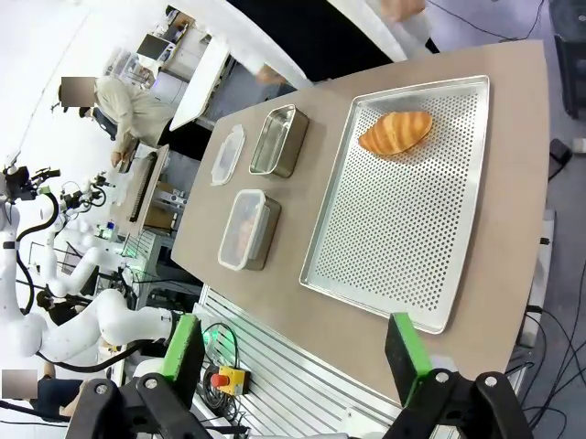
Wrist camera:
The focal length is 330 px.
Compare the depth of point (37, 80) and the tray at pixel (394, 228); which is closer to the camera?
The tray at pixel (394, 228).
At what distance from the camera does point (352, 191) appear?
61.1 centimeters.
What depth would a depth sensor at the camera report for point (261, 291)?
73.3 centimeters.
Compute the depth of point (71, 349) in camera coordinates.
83.2 centimeters.
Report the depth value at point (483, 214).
40.5 centimeters.
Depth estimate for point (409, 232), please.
49.0 centimeters.
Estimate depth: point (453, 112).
48.2 centimeters.
